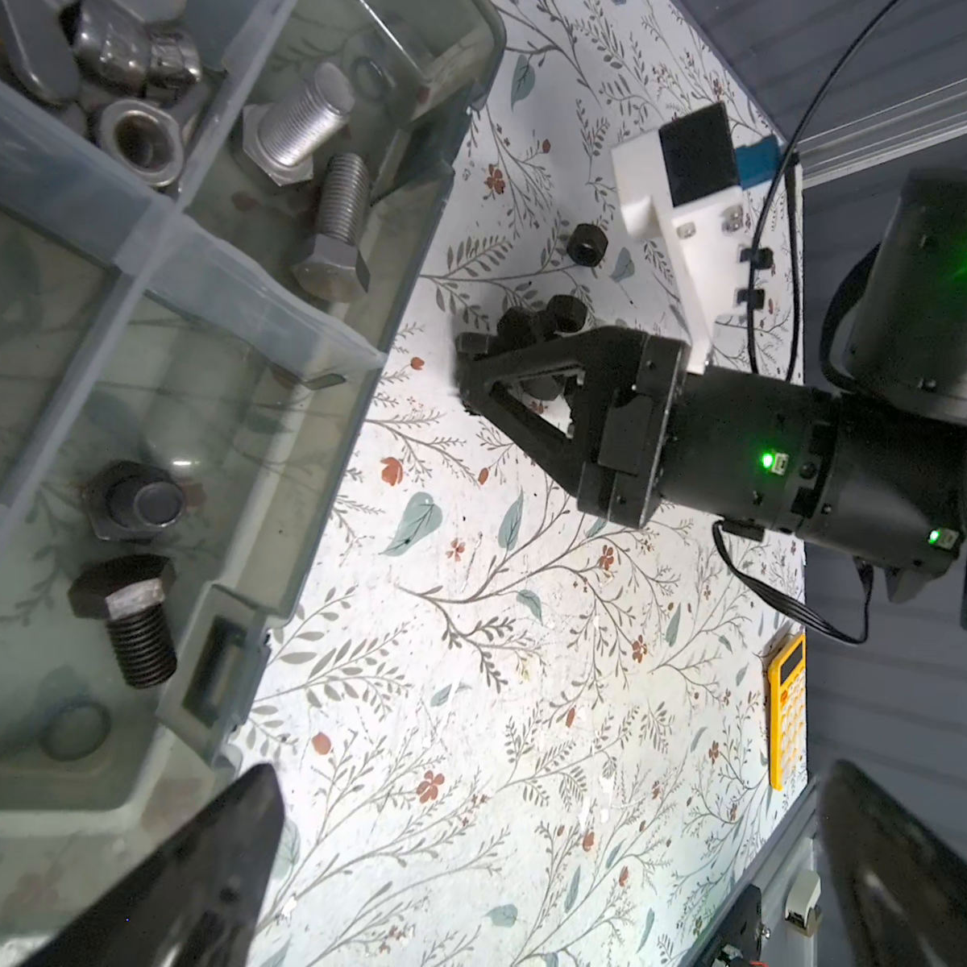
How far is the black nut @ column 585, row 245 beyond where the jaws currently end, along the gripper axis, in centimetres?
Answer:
27.7 centimetres
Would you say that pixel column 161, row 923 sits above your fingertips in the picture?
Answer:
no
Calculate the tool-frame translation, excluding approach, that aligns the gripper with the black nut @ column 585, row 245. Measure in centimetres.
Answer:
right by 2.5 centimetres and up by 6.2 centimetres
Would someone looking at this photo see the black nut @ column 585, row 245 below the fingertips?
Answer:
no
